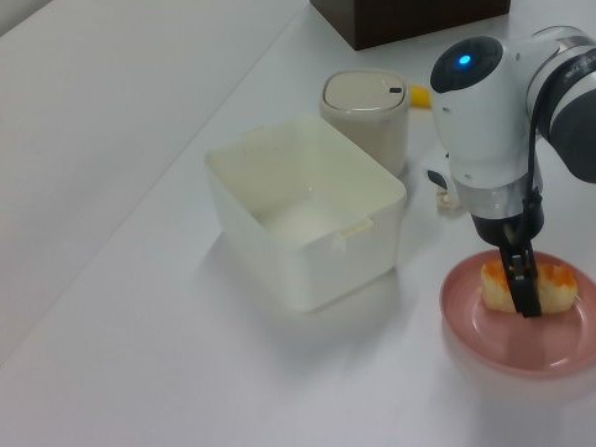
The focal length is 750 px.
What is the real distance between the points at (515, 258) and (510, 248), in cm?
1.9
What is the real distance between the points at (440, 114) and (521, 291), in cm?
24.1
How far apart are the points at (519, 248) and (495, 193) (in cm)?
9.8
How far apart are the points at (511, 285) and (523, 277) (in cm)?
1.5
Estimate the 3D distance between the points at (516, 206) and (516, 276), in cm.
9.0
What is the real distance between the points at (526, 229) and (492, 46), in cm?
21.7
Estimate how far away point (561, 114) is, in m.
0.665
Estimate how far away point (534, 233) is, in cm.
80.5
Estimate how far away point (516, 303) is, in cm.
82.4
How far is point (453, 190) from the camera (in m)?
0.796
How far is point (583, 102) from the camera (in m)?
0.649
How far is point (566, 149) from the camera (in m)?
0.660
